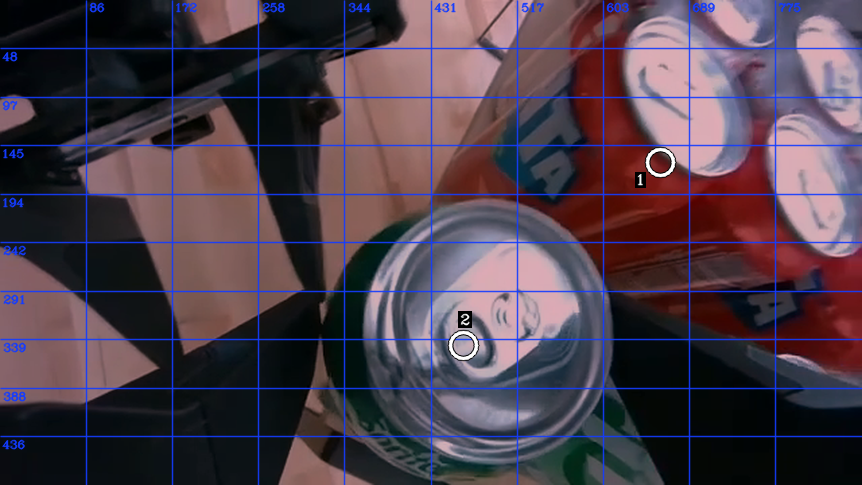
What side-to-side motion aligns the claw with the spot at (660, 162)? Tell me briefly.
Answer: 0.059 m to the right to line up with the spot at (660, 162).
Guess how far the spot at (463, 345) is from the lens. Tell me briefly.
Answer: Approximately 0.086 m.
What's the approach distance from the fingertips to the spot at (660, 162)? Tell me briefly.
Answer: 0.035 m forward.
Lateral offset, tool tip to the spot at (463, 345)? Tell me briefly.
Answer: My estimate is 0.004 m to the left.
